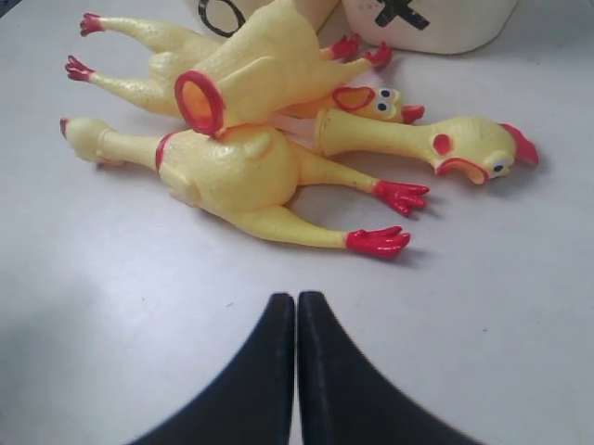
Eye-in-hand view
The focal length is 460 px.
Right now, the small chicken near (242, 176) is 224 millimeters from the gripper tips.
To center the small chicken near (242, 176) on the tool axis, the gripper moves 36 millimeters left and 27 millimeters down.
